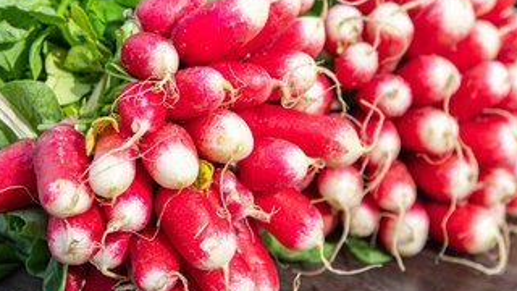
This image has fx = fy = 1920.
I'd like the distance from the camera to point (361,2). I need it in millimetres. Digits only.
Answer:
832
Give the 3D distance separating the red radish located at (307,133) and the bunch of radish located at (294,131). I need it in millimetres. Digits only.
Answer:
5
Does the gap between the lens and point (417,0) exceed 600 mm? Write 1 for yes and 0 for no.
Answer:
1
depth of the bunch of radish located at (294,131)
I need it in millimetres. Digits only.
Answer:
807
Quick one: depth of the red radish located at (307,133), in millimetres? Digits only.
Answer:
808
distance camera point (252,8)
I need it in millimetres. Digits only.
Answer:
782
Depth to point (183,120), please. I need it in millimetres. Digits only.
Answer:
782
